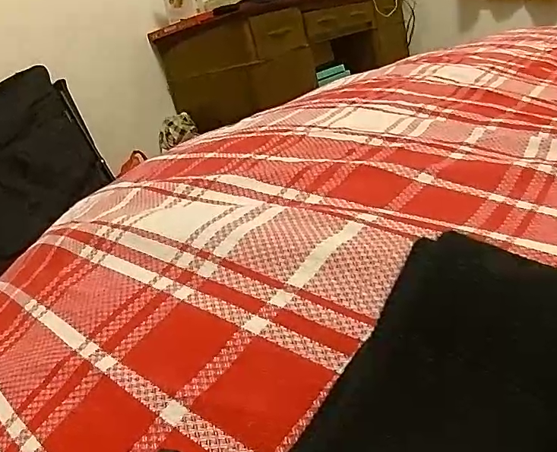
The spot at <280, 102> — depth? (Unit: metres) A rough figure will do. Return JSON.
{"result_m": 1.7}
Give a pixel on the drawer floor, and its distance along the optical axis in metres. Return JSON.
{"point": null, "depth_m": null}
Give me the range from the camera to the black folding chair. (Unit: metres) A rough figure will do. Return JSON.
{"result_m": 1.4}
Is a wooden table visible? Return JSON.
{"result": true}
